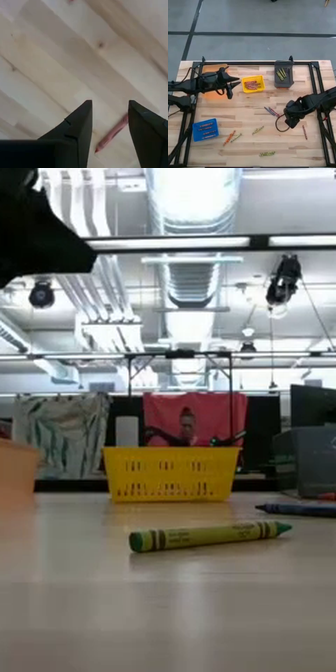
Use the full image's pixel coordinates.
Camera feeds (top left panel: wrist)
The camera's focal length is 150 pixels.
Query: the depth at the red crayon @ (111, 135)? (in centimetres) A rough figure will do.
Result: about 23 cm
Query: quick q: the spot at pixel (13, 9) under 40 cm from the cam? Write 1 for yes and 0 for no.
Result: 1
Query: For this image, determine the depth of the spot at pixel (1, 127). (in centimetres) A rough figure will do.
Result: about 25 cm
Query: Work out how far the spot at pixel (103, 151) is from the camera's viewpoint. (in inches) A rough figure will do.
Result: about 10 in
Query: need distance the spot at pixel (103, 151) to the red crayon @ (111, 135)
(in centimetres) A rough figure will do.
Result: about 4 cm
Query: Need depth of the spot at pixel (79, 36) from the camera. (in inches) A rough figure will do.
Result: about 7 in
